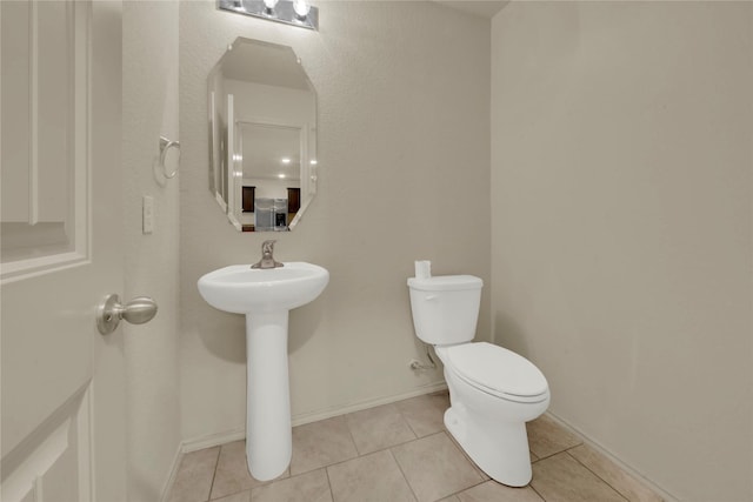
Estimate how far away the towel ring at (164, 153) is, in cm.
111.7
